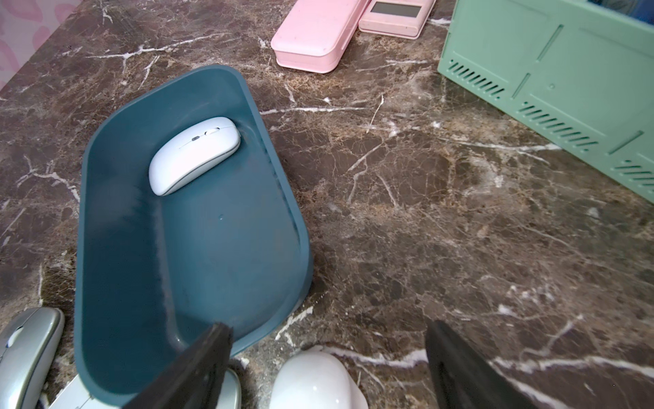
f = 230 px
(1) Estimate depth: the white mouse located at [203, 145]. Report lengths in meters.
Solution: 0.248 m
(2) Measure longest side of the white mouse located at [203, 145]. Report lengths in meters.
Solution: 0.108 m
